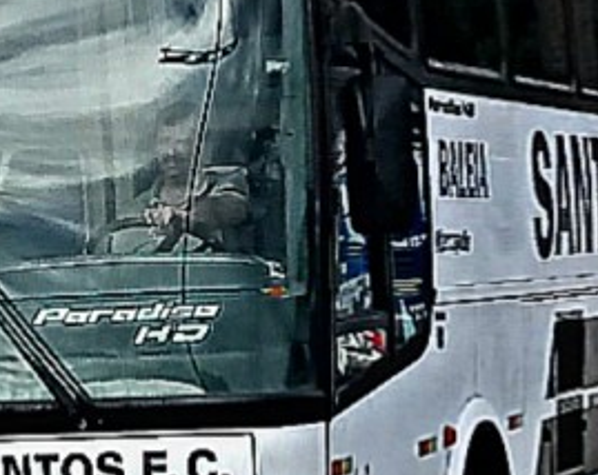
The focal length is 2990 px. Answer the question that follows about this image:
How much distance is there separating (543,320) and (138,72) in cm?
364

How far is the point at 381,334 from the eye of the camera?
9878 mm

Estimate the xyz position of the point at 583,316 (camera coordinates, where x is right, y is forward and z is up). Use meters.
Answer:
(1.25, 13.24, -0.35)

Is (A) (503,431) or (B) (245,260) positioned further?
(A) (503,431)

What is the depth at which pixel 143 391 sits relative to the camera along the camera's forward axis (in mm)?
9002

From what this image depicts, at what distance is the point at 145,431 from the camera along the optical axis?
8957mm

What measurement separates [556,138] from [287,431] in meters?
4.07

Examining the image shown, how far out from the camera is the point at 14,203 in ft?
30.2

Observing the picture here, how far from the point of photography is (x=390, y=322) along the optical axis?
32.8 feet

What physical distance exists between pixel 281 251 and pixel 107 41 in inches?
33.8

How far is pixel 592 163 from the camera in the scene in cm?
1349

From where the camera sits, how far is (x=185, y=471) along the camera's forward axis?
29.3 ft

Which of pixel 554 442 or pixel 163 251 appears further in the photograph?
pixel 554 442

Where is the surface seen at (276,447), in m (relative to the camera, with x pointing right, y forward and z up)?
(-0.07, 8.96, -0.63)

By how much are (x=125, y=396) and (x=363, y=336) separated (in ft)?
3.22

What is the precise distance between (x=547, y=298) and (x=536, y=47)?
1.05 metres

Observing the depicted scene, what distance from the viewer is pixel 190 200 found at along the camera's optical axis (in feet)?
30.0

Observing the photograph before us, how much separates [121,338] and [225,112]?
30.7 inches

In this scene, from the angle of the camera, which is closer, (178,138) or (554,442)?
(178,138)

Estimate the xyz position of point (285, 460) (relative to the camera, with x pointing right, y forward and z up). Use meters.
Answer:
(-0.04, 8.97, -0.67)

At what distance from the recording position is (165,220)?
30.0ft
